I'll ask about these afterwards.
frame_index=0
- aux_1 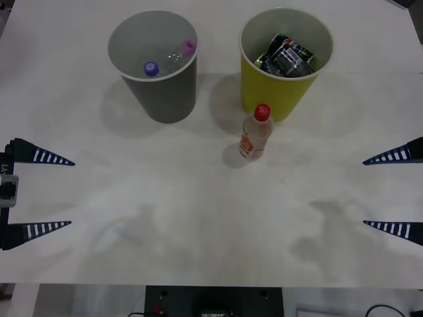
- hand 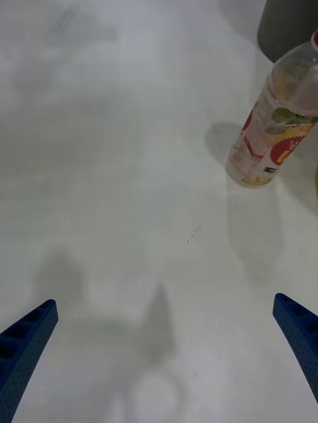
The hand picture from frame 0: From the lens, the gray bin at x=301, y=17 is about 0.407 m away.
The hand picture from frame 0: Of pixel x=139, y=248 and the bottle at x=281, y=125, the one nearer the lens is the bottle at x=281, y=125.
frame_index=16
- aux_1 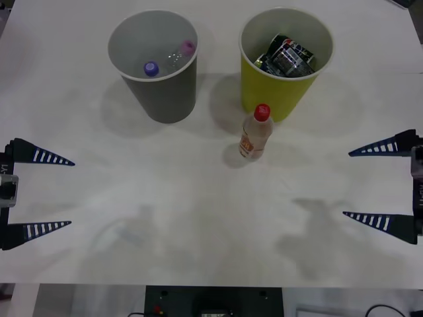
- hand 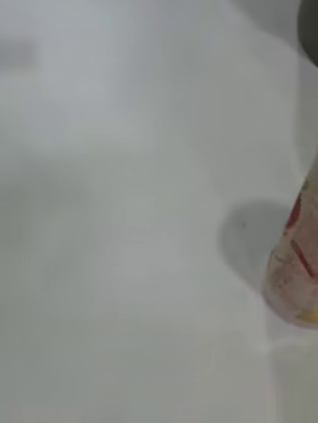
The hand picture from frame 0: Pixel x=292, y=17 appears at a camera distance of 0.417 m.
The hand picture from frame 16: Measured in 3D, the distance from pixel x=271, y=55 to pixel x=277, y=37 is 0.025 m.
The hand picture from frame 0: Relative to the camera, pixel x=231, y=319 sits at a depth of 0.319 m.
